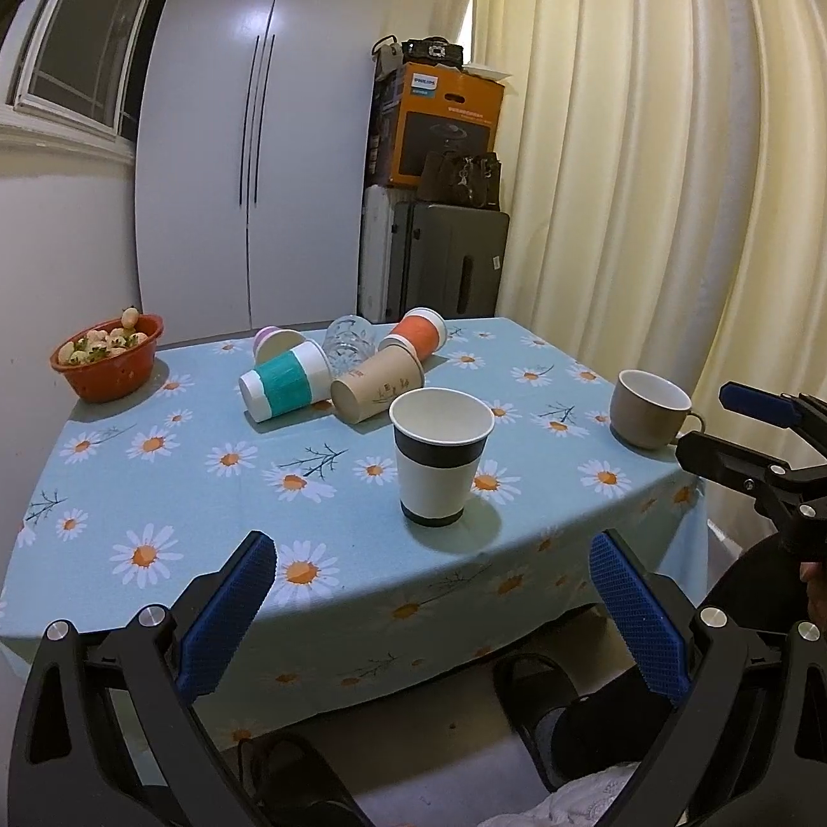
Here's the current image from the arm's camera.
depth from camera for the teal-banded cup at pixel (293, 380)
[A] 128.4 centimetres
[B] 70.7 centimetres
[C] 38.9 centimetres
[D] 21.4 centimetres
C
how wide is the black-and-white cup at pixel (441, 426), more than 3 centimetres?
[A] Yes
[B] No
A
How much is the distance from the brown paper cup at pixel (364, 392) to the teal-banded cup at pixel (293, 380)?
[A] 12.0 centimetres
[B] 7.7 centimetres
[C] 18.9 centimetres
B
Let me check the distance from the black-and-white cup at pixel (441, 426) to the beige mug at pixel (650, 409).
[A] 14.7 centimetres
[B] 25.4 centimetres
B
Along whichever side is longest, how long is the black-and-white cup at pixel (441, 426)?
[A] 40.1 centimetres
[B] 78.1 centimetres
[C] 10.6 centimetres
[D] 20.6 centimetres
C
